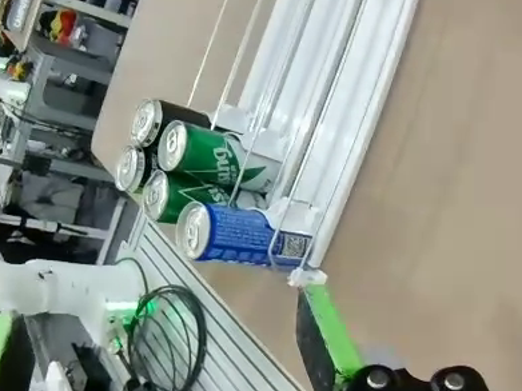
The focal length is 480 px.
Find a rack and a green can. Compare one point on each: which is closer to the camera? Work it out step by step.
Rack: pixel (307, 107), depth ≈ 52.4 cm
Green can: pixel (198, 151), depth ≈ 46.8 cm
Comparison: 46.8 < 52.4
Closer: green can
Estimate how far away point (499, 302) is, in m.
0.315
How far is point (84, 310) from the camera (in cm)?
96.8
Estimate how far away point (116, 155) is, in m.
0.946
